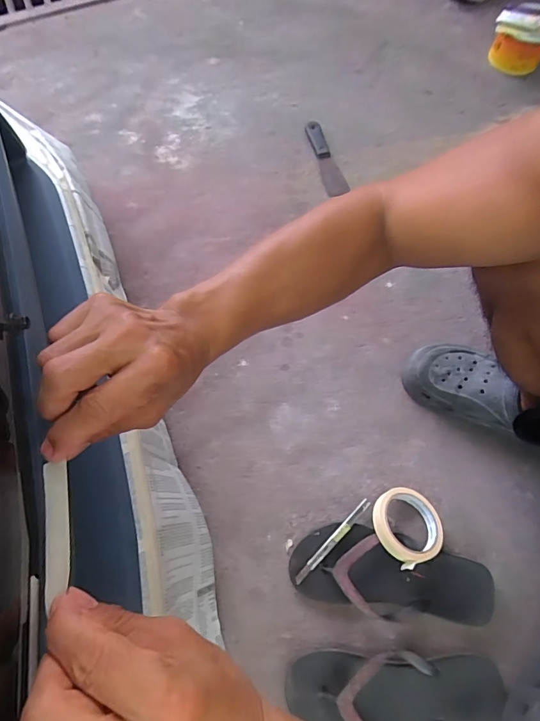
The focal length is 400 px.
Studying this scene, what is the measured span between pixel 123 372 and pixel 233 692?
18.1 centimetres

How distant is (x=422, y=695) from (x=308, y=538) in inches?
8.81

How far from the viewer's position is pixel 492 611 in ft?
1.728

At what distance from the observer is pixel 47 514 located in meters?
0.236

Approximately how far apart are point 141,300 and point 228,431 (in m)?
0.287

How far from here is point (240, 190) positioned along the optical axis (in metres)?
0.829

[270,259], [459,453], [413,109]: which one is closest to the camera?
[270,259]

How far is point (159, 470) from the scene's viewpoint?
19.03 inches

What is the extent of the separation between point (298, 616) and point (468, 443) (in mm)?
363

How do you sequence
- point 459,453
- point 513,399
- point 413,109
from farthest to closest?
point 413,109, point 459,453, point 513,399

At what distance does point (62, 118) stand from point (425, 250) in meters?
0.906

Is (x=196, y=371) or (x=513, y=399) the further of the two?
(x=513, y=399)

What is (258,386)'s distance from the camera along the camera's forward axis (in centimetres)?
66.6

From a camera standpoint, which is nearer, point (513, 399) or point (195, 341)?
point (195, 341)

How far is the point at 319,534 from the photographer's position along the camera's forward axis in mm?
564

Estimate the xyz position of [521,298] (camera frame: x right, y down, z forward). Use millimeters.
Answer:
(211, -52, 338)

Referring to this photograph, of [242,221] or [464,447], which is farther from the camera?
[242,221]

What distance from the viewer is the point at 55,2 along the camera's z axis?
105.3cm

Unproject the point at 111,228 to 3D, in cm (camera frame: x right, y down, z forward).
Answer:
(-29.8, -24.6, 75.4)

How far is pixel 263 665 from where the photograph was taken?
51.7 centimetres

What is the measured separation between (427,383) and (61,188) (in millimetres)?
602

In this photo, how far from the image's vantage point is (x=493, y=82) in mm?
991

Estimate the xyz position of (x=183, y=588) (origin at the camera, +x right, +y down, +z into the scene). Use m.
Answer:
(-0.098, 0.256, 0.454)
